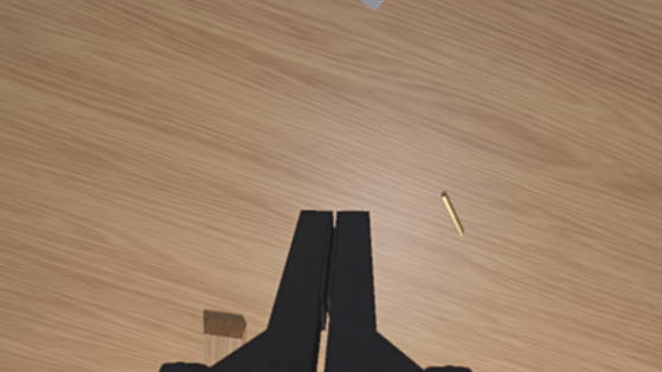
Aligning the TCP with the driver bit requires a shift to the right.
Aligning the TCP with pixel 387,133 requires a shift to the right.
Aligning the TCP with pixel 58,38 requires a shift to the left.
